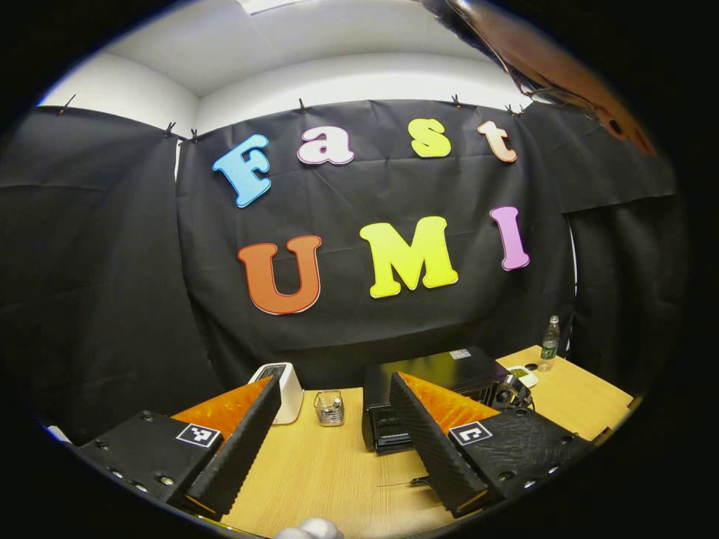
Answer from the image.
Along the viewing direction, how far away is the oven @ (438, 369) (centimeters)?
48.3
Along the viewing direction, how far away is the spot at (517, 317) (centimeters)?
81.2
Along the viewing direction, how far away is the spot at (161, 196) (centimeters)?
60.5
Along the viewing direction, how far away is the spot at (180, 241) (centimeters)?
70.3
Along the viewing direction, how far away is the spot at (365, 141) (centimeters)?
80.4
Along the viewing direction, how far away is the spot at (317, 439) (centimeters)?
45.5
